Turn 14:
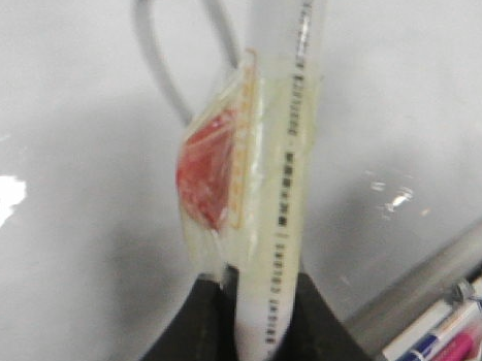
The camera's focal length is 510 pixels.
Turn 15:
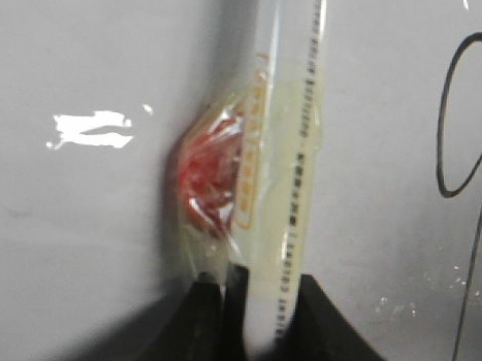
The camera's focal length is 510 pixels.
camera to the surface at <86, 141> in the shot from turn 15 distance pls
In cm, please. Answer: Close to 10.5 cm.
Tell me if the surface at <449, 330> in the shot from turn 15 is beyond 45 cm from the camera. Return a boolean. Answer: false
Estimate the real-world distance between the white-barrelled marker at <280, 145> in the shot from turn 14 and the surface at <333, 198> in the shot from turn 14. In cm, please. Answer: The distance is about 12.3 cm.
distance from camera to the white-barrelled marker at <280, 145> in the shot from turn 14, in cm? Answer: 9.7 cm from the camera.
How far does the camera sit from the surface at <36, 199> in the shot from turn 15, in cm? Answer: The depth is 10.4 cm.
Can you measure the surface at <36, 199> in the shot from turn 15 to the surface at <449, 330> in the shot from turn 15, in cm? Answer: Best guess: 15.8 cm.
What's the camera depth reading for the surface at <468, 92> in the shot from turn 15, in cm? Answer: The camera is 16.6 cm from the surface at <468, 92> in the shot from turn 15.
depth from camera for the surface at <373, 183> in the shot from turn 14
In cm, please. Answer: 23.2 cm from the camera.
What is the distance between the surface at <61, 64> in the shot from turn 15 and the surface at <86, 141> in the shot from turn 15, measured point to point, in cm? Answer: Best guess: 1.6 cm.
